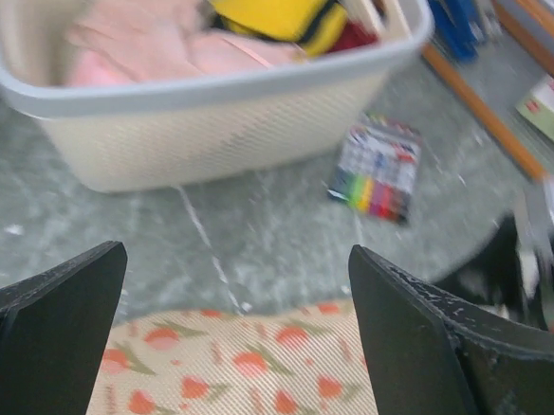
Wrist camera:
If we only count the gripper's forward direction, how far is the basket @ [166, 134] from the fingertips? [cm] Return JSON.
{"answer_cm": 19.2}
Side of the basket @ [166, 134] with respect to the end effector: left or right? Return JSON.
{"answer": "left"}
